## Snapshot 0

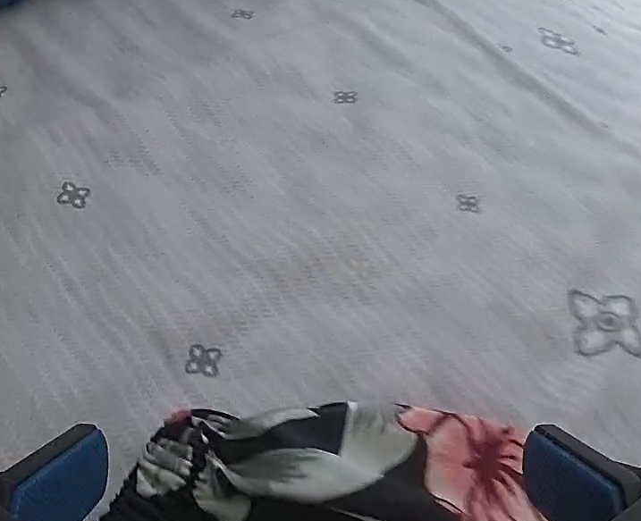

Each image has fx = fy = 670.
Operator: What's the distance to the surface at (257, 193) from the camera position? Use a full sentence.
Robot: The camera sees the surface at (257, 193) at a depth of 26.2 cm.
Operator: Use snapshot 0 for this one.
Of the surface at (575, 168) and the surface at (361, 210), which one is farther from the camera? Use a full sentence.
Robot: Ranking the surface at (361, 210) and the surface at (575, 168) by depth, the farther comes out as the surface at (575, 168).
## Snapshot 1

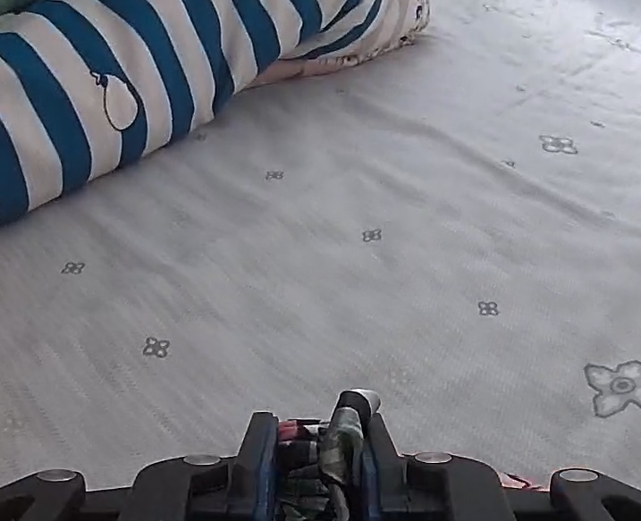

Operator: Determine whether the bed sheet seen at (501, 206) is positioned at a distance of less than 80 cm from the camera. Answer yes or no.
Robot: Yes.
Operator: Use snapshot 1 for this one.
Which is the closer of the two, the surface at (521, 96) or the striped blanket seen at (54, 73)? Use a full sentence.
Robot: Depth-wise, of the surface at (521, 96) and the striped blanket seen at (54, 73), the nearer is the striped blanket seen at (54, 73).
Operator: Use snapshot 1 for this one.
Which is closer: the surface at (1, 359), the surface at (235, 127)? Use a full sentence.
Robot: Of the surface at (1, 359) and the surface at (235, 127), the lower depth value goes to the surface at (1, 359).
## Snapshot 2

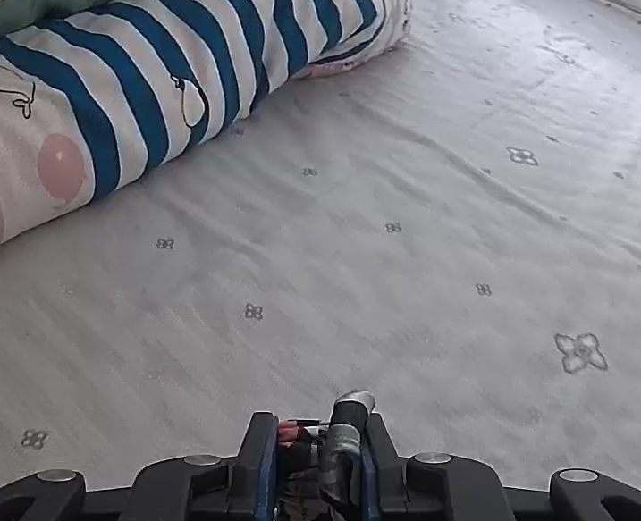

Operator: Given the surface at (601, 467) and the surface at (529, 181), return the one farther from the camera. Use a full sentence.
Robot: Comparing how far the surface at (601, 467) and the surface at (529, 181) are from the camera, the farther is the surface at (529, 181).
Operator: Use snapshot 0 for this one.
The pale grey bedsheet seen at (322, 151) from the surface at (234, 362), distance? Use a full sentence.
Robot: The distance of the pale grey bedsheet seen at (322, 151) from the surface at (234, 362) is about 11.6 cm.
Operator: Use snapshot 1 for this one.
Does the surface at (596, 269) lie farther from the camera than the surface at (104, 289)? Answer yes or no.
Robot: Yes.
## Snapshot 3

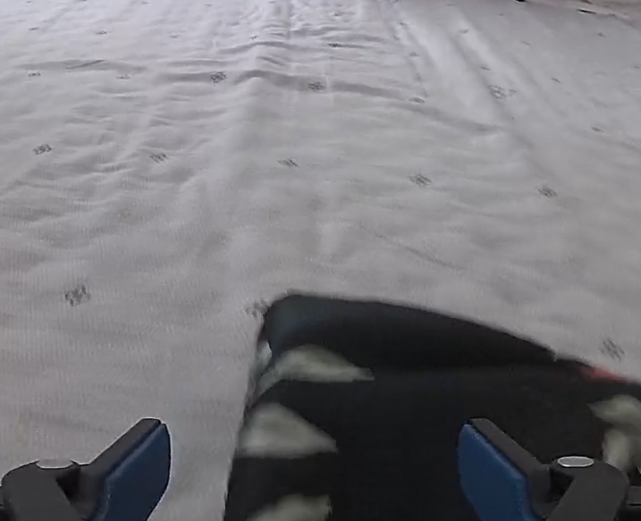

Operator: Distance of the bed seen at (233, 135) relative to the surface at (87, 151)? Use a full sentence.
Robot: The Euclidean distance from the surface at (87, 151) to the bed seen at (233, 135) measures 9.9 cm.
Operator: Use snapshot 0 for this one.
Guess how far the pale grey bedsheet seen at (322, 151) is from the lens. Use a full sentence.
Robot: The depth at the pale grey bedsheet seen at (322, 151) is 28.9 cm.
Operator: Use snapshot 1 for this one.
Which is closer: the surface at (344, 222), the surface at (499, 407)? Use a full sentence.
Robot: Of the surface at (344, 222) and the surface at (499, 407), nearest the camera position is the surface at (499, 407).
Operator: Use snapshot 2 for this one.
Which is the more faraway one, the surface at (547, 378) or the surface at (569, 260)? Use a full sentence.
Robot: Comparing how far the surface at (547, 378) and the surface at (569, 260) are from the camera, the farther is the surface at (569, 260).
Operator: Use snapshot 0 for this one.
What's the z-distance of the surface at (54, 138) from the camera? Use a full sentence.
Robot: The surface at (54, 138) appears at a camera distance of 25.3 cm.
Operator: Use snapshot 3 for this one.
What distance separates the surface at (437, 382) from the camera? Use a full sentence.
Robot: The picture puts the surface at (437, 382) at a depth of 21.9 cm.
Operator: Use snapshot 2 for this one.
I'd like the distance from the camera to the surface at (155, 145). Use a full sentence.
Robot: The distance between the lens and the surface at (155, 145) is 44.6 cm.
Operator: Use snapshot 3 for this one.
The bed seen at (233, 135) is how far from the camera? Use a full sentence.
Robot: The distance between the lens and the bed seen at (233, 135) is 44.3 cm.
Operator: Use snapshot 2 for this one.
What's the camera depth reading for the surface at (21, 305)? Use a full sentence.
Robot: The surface at (21, 305) is at a depth of 35.4 cm.
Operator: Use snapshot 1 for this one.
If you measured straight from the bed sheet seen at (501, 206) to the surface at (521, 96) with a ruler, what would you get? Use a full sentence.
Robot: Taking depth into account, the bed sheet seen at (501, 206) and the surface at (521, 96) are 21.0 cm apart.
